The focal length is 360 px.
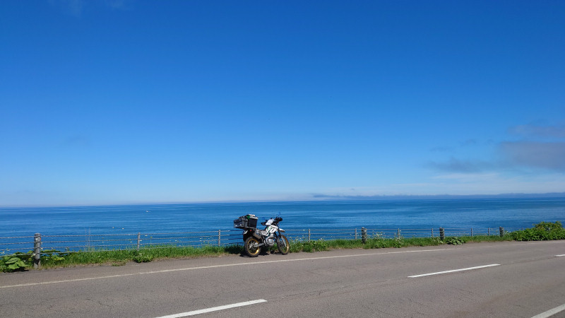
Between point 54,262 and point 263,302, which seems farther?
point 54,262

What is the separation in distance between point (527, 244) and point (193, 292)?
21769 mm

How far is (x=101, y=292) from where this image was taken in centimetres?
788

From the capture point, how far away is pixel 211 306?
269 inches

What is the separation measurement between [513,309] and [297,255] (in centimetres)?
874

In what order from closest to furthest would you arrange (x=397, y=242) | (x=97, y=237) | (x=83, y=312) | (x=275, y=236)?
1. (x=83, y=312)
2. (x=275, y=236)
3. (x=397, y=242)
4. (x=97, y=237)

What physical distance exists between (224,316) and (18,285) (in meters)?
5.74

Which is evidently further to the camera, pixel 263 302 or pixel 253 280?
pixel 253 280

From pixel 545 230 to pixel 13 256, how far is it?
32379 mm

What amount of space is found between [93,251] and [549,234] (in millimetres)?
29940

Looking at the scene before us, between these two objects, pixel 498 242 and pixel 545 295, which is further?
pixel 498 242

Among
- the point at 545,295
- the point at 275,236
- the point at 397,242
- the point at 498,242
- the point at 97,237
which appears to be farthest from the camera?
the point at 97,237

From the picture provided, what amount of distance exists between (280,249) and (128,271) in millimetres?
6104

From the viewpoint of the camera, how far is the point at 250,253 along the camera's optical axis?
45.1 feet

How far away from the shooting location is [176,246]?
50.2ft

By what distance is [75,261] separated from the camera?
38.6 ft

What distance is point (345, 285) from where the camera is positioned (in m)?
8.98

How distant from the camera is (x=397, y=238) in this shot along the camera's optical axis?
68.0ft

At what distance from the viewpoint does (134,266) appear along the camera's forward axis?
11461 millimetres

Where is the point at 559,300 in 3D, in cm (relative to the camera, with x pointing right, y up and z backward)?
(608, -310, -800)

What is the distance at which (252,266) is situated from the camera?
11.7m

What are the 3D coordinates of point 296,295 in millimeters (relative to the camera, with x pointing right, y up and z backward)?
(296, -2926, -7852)

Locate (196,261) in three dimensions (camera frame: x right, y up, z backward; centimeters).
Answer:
(-297, -356, -1262)
